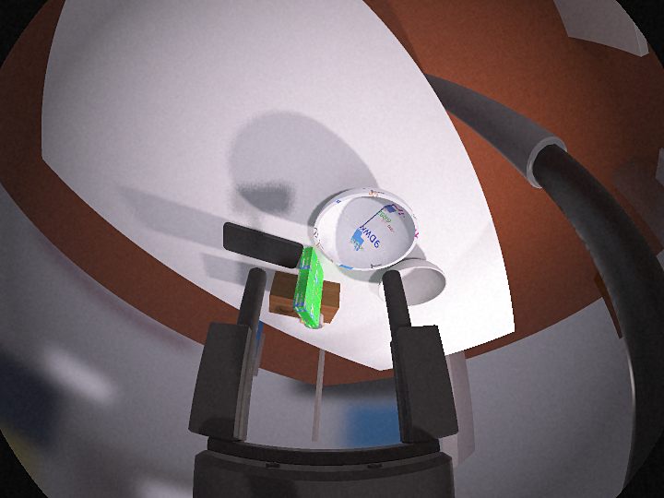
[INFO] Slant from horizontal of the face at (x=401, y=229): 49 degrees
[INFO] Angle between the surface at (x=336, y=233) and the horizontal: 43 degrees
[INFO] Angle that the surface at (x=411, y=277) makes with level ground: 1 degree
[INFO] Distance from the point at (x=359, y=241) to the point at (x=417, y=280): 7 inches
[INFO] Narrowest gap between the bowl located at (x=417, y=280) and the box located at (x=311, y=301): 4 inches
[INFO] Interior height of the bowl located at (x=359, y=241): 2 inches
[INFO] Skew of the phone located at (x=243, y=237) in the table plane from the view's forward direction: 73 degrees
